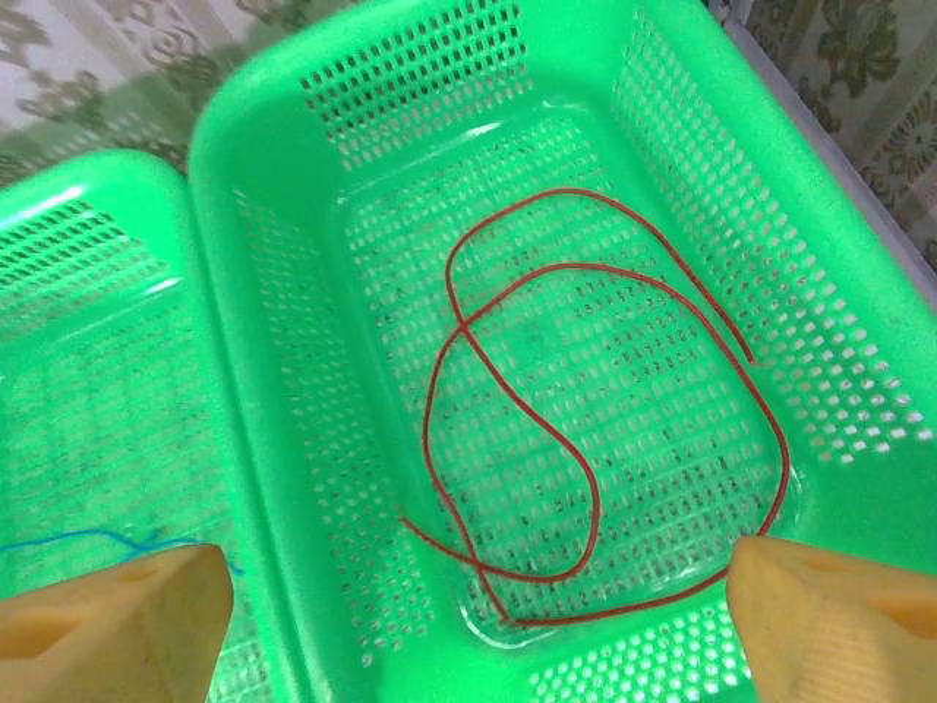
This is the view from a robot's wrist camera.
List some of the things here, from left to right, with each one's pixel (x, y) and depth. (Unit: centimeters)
1. green plastic basket: [112, 443], 36.4 cm
2. green plastic basket: [336, 176], 36.6 cm

